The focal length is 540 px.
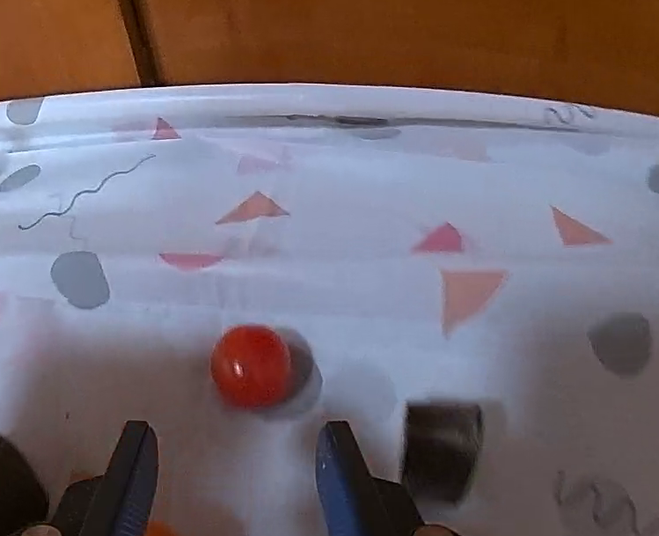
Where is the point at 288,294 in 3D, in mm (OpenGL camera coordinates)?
(-16, -10, -215)

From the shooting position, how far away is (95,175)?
11.60 inches

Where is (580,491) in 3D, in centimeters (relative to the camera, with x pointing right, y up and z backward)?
(9.2, -7.6, -16.6)

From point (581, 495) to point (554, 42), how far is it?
0.828 feet

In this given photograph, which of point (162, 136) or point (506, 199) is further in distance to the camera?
point (162, 136)

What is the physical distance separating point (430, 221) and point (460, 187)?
29 millimetres

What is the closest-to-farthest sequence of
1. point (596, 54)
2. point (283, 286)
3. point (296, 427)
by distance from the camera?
point (296, 427) → point (283, 286) → point (596, 54)

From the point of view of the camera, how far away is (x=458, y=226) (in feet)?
0.84

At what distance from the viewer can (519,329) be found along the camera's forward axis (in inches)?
8.00

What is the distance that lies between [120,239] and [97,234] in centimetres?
1.4

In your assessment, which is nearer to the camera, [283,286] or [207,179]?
[283,286]

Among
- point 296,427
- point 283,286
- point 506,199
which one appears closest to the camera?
point 296,427

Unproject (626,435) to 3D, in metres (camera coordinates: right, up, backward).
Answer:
(0.116, -0.061, -0.179)

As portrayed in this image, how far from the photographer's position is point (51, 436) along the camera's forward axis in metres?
0.18

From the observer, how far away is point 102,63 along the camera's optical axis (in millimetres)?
336

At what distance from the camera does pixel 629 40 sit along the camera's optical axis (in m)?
0.28

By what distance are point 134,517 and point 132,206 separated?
0.21 m

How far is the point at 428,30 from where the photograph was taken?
0.30 m

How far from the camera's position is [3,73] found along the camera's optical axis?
342 mm

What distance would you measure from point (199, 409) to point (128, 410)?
0.090 ft

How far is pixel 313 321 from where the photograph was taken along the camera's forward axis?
216 mm

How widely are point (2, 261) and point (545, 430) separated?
0.26 meters

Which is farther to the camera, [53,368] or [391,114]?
[391,114]
